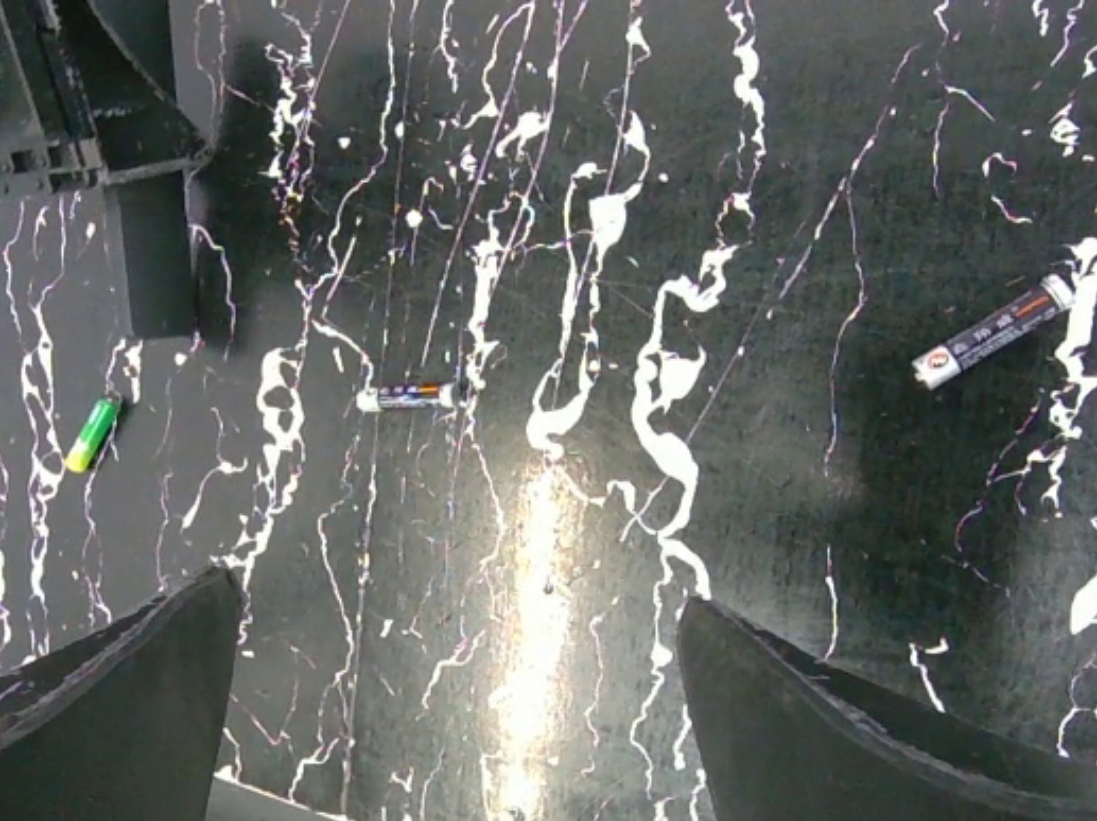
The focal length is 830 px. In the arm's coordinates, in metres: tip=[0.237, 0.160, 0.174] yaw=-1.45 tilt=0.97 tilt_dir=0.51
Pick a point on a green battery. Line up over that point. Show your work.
Green battery: pixel (107, 408)
Spot straight below the gripper: (679, 570)
Offset right in the picture ≈ -0.274 m
Offset up in the picture ≈ 0.073 m
Picture right, in the arm's axes = (cos(yaw), sin(yaw)) = (cos(-1.45), sin(-1.45)) = (0.121, -0.993)
Picture up, in the arm's axes = (-sin(yaw), cos(yaw)) = (0.993, 0.121)
Move = offset right · picture right + offset up · picture up = -0.274 · (0.121, -0.993) + 0.073 · (0.993, 0.121) = (0.039, 0.281) m
Goal = tip + move = (0.237, 0.160) + (0.039, 0.281) = (0.276, 0.441) m
Length of the move = √(0.039² + 0.281²) = 0.284 m
Lined up before moving (within 0.02 m)? 0.284 ≥ 0.02, so no
